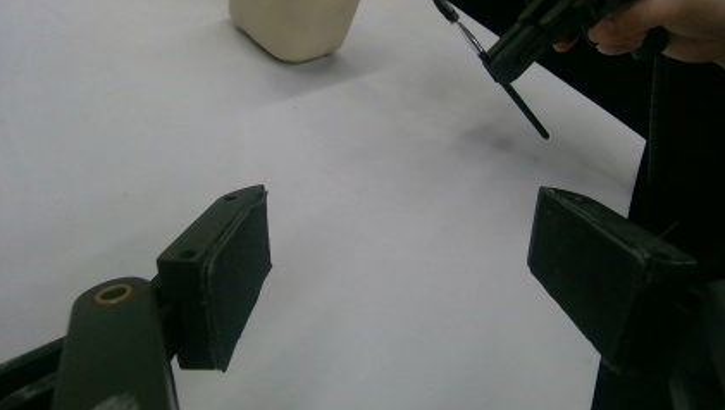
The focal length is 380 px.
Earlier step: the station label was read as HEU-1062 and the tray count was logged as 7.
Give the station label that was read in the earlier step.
HEU-1062
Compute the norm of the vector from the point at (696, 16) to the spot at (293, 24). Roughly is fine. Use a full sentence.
In the real scene, the point at (696, 16) and the spot at (293, 24) are separated by 28 cm, point to point.
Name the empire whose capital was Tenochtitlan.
Tenochtitlan was the capital of the Aztec Empire.
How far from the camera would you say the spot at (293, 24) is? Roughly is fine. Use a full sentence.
From where the picture was taken, the spot at (293, 24) is about 28 cm away.
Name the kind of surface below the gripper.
A plain white surface
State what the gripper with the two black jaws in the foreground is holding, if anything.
The gripper is holding nothing; its two jaws are open and empty.
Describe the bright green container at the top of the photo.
The container at the top is beige or cream, not bright green, and only its lower part is visible.
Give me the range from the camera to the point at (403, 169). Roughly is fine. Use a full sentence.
The point at (403, 169) appears at a camera distance of 28 cm.
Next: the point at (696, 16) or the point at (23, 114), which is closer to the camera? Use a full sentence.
In this photo, of the point at (696, 16) and the point at (23, 114), the one closer to the camera is the point at (23, 114).
